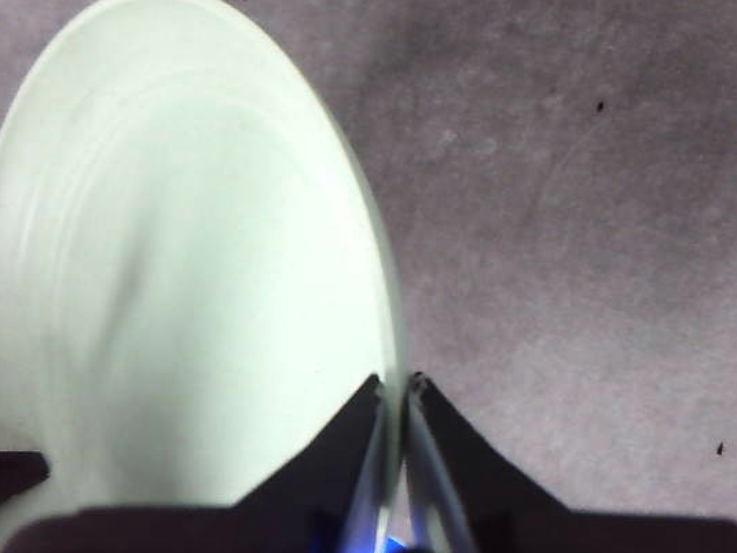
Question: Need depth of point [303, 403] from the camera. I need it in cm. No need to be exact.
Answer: approximately 18 centimetres

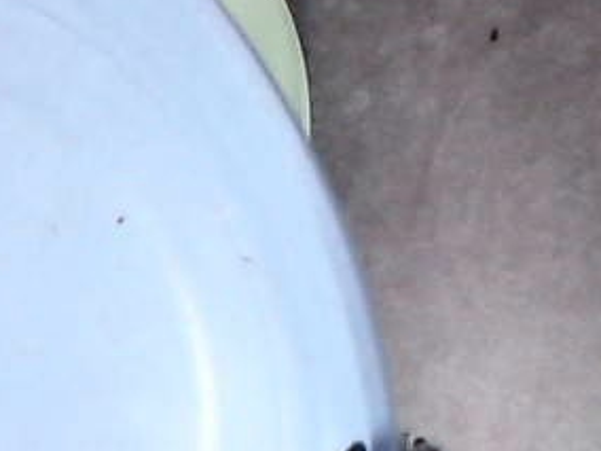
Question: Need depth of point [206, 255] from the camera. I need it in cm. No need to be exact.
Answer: approximately 17 centimetres

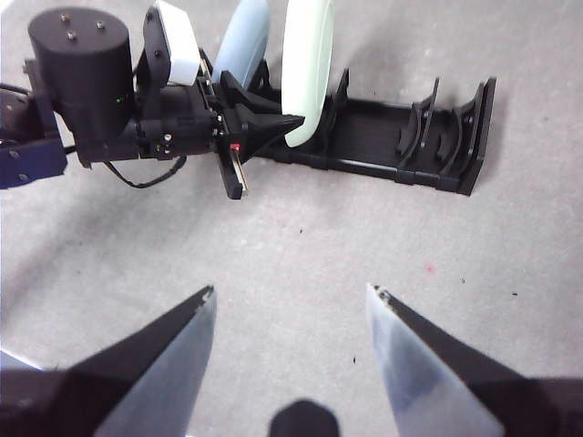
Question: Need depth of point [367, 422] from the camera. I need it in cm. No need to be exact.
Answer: approximately 41 centimetres

